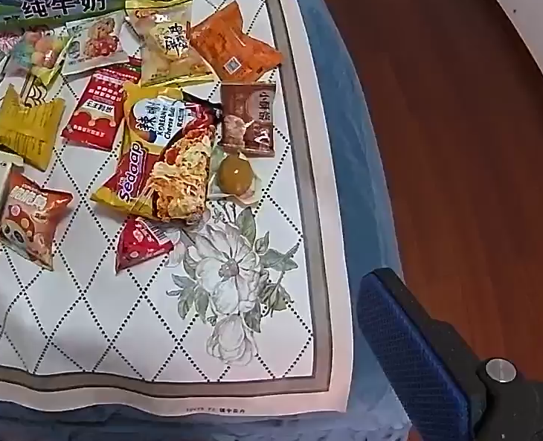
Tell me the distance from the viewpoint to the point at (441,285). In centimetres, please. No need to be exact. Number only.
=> 123
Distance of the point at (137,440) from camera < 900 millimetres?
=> Yes.
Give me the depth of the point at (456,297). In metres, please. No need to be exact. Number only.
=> 1.22
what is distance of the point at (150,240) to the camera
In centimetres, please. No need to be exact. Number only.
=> 42
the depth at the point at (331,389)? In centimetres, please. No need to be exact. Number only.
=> 45
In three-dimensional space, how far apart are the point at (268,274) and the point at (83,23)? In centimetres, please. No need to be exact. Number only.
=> 36
